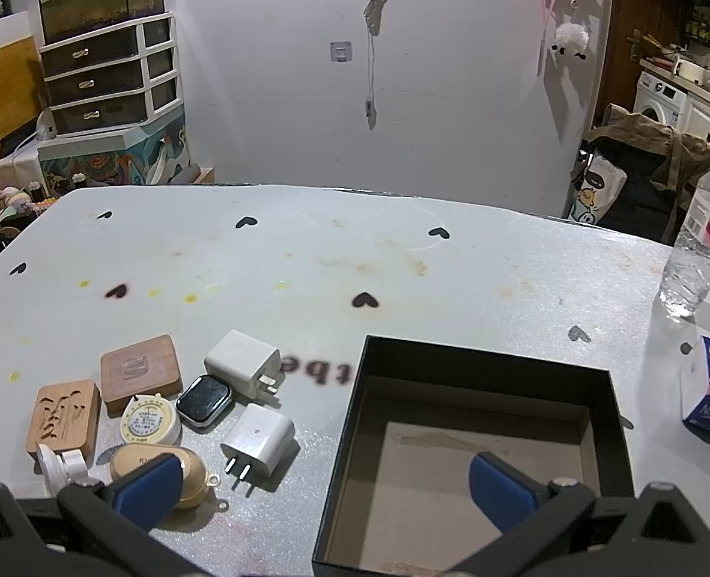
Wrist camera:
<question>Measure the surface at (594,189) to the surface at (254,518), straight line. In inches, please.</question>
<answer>Just about 44.6 in.</answer>
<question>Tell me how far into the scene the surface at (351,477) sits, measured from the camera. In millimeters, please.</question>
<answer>Depth: 301 mm.</answer>
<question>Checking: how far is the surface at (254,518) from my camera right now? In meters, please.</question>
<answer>Its depth is about 0.275 m.</answer>
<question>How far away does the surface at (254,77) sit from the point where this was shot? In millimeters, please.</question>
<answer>Looks like 1109 mm.</answer>
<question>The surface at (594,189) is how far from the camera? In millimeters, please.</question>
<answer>It's roughly 1048 mm from the lens.</answer>
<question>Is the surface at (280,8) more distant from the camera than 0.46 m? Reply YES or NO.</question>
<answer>YES</answer>
